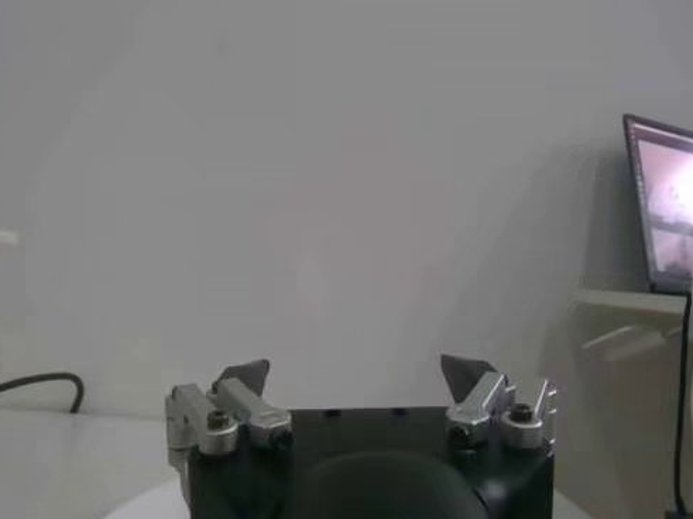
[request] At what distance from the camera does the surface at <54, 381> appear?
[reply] The camera is 52.7 centimetres from the surface at <54, 381>.
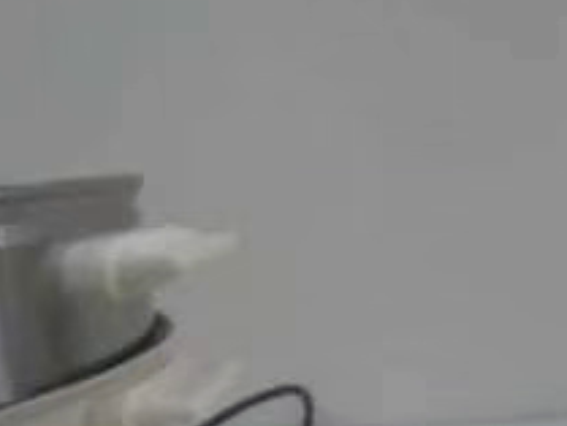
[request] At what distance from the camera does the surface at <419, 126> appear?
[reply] The camera is 70.7 centimetres from the surface at <419, 126>.
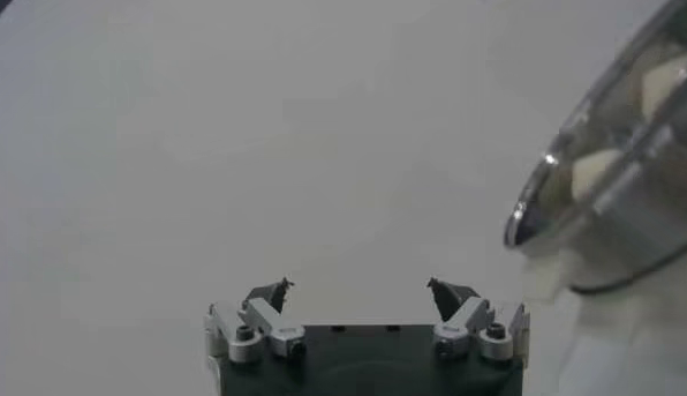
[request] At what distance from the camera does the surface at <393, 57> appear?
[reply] The camera is 76.8 centimetres from the surface at <393, 57>.
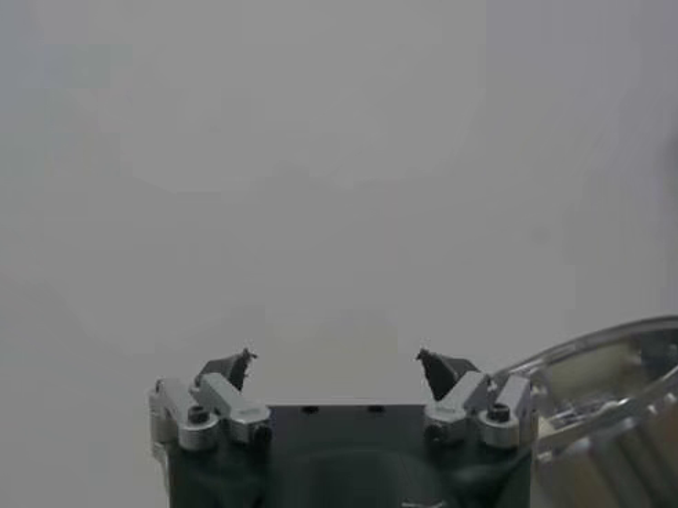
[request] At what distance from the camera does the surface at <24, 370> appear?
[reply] The camera is 65.1 centimetres from the surface at <24, 370>.
